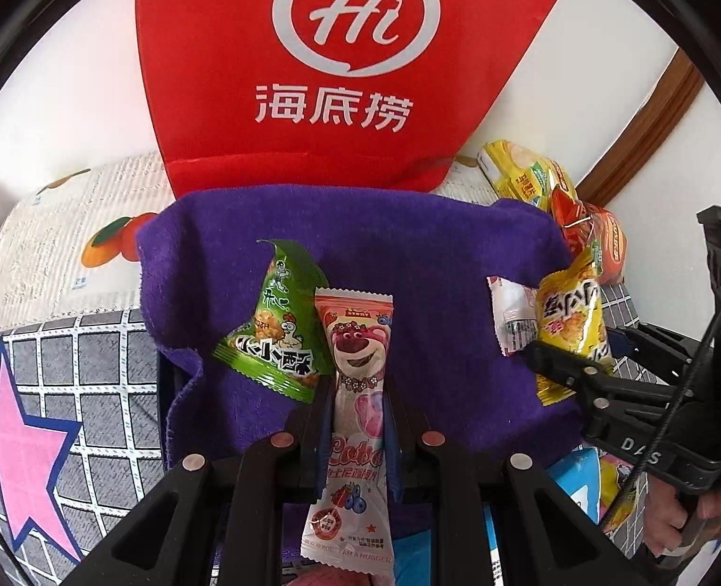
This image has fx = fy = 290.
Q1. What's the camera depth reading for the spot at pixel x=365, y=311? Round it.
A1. The z-distance from the camera to the spot at pixel x=365, y=311 is 13 centimetres.

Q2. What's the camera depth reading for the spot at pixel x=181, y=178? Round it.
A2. The z-distance from the camera to the spot at pixel x=181, y=178 is 16 centimetres.

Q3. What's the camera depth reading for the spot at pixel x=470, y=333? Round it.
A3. The z-distance from the camera to the spot at pixel x=470, y=333 is 20 centimetres.

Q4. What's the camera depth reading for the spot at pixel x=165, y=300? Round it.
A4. The z-distance from the camera to the spot at pixel x=165, y=300 is 12 centimetres.

